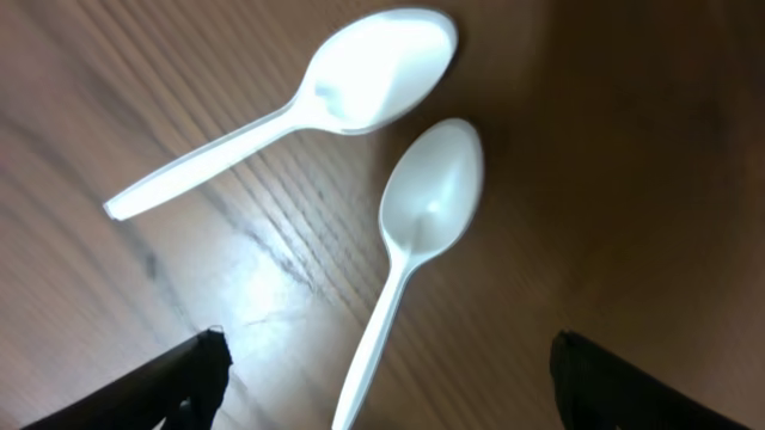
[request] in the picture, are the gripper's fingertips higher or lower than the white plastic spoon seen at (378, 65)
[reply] lower
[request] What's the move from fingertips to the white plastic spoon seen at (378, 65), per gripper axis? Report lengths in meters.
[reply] left 0.002 m, then up 0.059 m, then forward 0.088 m
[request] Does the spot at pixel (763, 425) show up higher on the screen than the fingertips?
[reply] no
